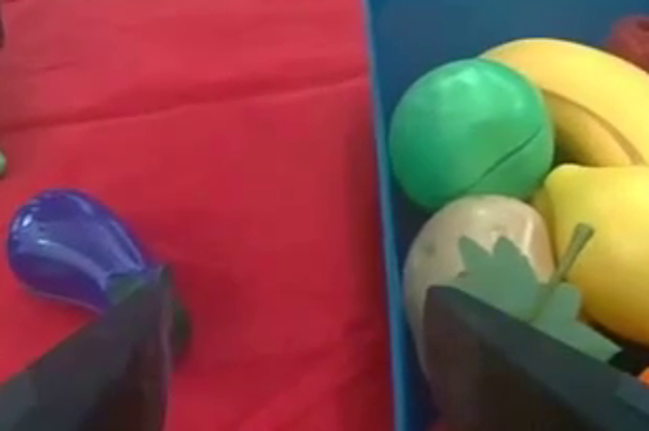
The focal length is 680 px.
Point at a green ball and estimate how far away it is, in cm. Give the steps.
Location: (474, 130)
Edge pixels: (460, 62), (477, 193)
Span in the image = sqrt((477 - 460)^2 + (193 - 62)^2) = 132 px
Real span: about 3.9 cm
Depth = focal length * real span / span in the image = 680 * 3.9 / 132 = 20.1 cm
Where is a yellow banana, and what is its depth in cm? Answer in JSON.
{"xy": [627, 126], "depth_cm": 19.9}
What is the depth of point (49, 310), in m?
0.237
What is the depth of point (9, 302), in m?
0.243
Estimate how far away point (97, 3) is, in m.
0.330
